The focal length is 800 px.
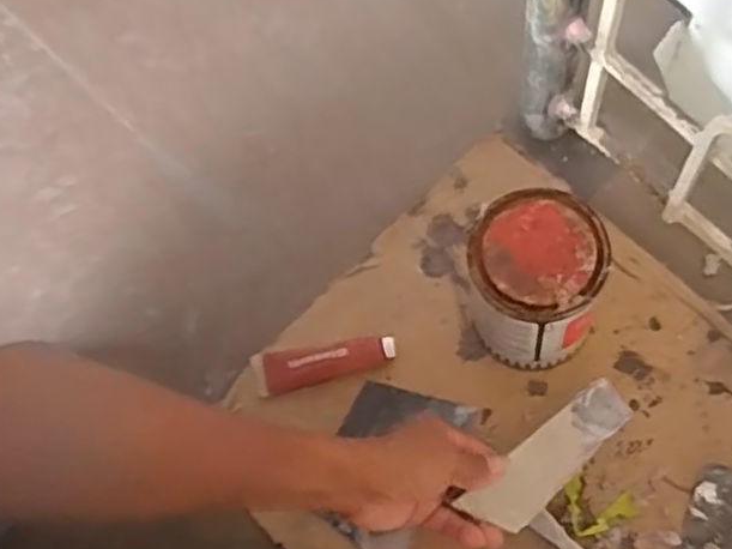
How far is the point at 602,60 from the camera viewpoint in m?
0.60

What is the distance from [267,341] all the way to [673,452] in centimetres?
36.3

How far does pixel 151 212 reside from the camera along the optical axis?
795 millimetres

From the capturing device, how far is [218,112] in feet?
2.68

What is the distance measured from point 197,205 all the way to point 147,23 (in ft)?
0.70

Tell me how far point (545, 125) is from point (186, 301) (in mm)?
359

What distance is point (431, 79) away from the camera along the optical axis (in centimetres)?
79.9

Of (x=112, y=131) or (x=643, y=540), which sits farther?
(x=112, y=131)

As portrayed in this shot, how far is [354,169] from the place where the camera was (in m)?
0.77

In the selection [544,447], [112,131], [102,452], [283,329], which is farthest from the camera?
[112,131]

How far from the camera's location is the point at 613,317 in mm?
679

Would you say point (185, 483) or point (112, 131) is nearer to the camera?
point (185, 483)

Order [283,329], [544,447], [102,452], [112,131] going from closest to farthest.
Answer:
[102,452] → [544,447] → [283,329] → [112,131]

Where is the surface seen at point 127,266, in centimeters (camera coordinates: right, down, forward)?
(-20.6, -0.3, 77.9)

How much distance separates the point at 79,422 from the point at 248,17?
536 millimetres

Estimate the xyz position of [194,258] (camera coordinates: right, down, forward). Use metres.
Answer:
(-0.147, -0.011, 0.767)

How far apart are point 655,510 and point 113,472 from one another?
40.5cm

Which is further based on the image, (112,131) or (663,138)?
(112,131)

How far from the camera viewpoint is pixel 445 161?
2.467 feet

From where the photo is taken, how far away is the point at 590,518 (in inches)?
23.95

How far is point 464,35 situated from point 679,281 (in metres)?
0.32

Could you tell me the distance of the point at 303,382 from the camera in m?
0.69

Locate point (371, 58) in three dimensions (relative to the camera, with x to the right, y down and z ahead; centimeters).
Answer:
(1.1, -20.5, 81.9)
